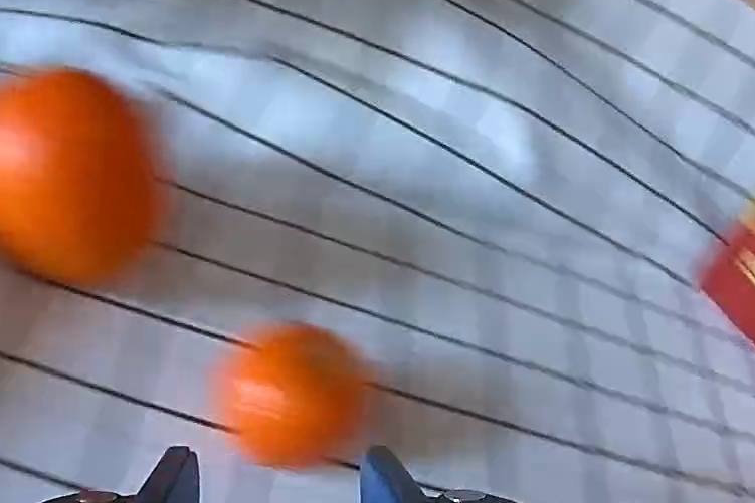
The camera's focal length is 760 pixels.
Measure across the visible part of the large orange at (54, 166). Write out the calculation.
Real size ~ 7.4 cm
Opposite edges: (28, 75), (89, 283)
Apparent size = sqrt((89 - 28)**2 + (283 - 75)**2) = 217 px
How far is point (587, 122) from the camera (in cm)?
36.9
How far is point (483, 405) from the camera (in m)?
0.294
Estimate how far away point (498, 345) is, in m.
0.322
